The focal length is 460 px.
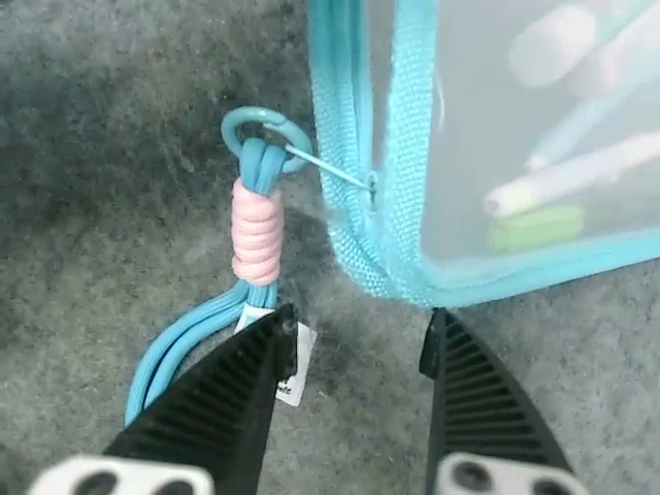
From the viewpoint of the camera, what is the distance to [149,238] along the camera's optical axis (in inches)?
6.88

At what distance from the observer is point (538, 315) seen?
208mm

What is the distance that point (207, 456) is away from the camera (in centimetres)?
8.2

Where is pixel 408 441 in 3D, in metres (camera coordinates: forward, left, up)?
(0.194, -0.028, -0.081)

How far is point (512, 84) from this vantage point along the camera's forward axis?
189 millimetres

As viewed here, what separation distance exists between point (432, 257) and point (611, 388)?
0.11 meters

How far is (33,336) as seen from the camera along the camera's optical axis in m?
0.17

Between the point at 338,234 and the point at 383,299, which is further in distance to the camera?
the point at 383,299

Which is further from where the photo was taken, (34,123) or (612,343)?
(612,343)

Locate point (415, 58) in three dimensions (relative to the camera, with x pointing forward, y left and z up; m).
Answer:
(0.126, -0.020, 0.051)

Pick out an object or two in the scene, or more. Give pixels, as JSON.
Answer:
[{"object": "cord", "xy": [192, 345]}, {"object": "pink wrapped band", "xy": [258, 233]}, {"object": "turquoise ring", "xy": [265, 129]}]

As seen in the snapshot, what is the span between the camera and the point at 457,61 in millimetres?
186

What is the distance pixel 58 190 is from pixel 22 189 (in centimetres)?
1.2

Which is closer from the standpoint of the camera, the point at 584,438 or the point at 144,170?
the point at 144,170

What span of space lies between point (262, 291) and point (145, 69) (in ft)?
0.31

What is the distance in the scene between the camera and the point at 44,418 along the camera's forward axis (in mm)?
167

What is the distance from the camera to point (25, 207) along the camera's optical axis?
0.17 meters

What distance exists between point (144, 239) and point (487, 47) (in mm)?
154
